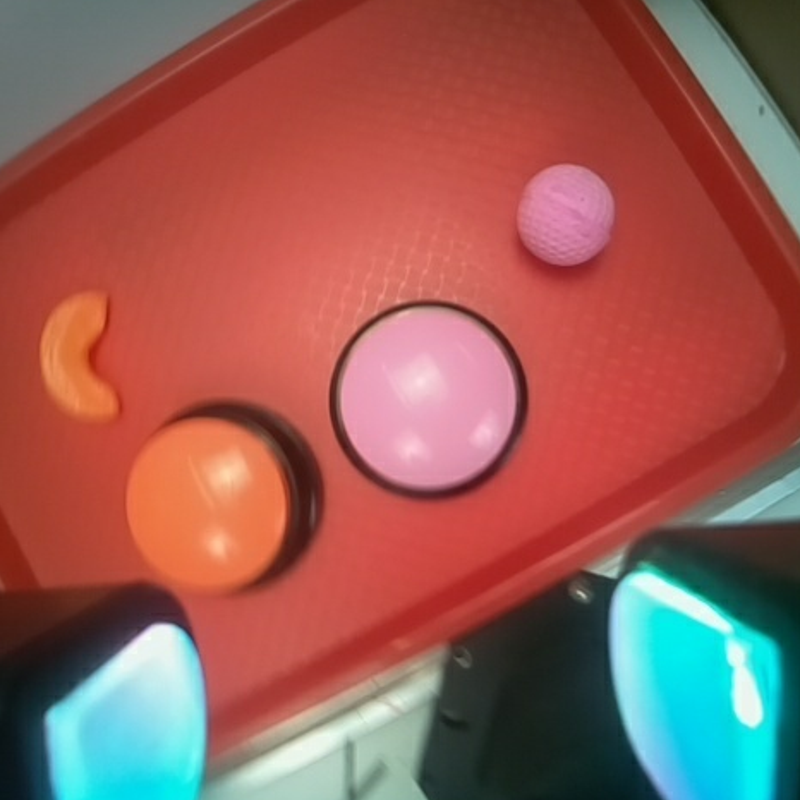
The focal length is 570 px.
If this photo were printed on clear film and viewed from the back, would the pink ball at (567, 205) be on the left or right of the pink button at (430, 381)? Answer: Left.
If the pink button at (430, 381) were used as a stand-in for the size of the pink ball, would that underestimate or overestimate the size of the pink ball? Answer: Overestimate.
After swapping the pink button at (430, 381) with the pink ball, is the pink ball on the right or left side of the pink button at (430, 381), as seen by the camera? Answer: Left.
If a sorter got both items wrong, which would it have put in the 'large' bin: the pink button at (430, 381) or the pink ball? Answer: The pink ball.
